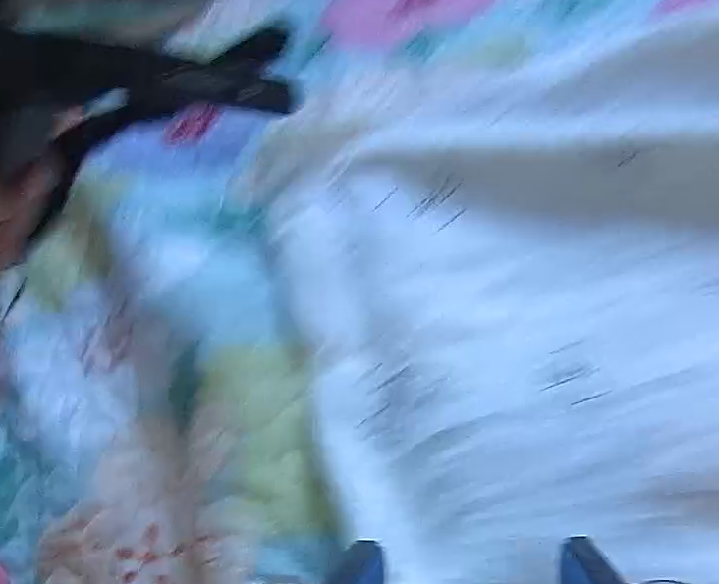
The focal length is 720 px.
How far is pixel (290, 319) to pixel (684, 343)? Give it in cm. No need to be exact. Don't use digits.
Seventeen centimetres.
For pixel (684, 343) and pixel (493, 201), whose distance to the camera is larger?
Pixel (493, 201).
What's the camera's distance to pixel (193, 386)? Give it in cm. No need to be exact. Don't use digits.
Thirty-two centimetres.
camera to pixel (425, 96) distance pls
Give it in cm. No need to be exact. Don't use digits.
Forty-three centimetres.
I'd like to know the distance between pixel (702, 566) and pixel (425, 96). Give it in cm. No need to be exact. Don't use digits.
Thirty-two centimetres.
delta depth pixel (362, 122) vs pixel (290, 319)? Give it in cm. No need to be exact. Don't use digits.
Eleven centimetres.
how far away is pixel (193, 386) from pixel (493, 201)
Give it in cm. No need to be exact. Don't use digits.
Sixteen centimetres.
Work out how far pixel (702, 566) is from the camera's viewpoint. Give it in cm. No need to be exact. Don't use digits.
Eighteen centimetres.
